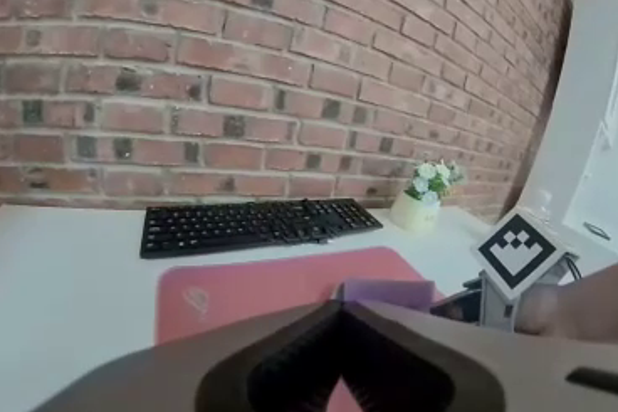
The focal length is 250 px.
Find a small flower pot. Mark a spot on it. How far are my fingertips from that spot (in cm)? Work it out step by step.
Where the fingertips would meet: pixel (357, 299), depth ≈ 11.0 cm
Small flower pot: pixel (415, 216), depth ≈ 58.8 cm
Forward = object depth - fingertip depth = 58.8 - 11.0 = 47.8 cm
Right of the fingertips ≈ 17.2 cm
Down from the fingertips ≈ 2.7 cm
Distance = sqrt(forward^2 + right^2 + down^2) = sqrt(47.8^2 + 17.2^2 + 2.7^2) = 50.9 cm
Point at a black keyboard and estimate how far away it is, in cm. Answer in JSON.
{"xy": [177, 231], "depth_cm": 34.9}
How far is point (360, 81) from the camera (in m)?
0.537
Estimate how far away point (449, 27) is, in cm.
59.8
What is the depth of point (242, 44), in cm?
39.3
